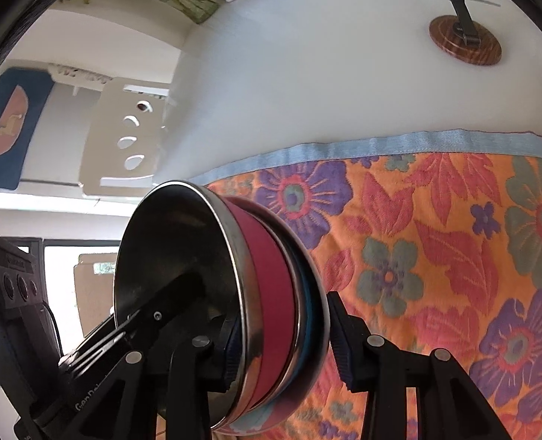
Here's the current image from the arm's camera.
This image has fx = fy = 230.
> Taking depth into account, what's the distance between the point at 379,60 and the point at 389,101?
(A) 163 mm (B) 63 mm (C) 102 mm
B
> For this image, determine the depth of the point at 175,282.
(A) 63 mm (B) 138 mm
B
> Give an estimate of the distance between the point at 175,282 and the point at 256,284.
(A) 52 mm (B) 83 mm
B
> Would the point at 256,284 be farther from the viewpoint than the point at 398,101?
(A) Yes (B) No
B
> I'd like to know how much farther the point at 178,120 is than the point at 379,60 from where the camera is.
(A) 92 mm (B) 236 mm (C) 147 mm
B
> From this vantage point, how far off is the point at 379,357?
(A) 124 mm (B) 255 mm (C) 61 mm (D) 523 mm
C
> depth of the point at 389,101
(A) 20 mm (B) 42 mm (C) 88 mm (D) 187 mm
D
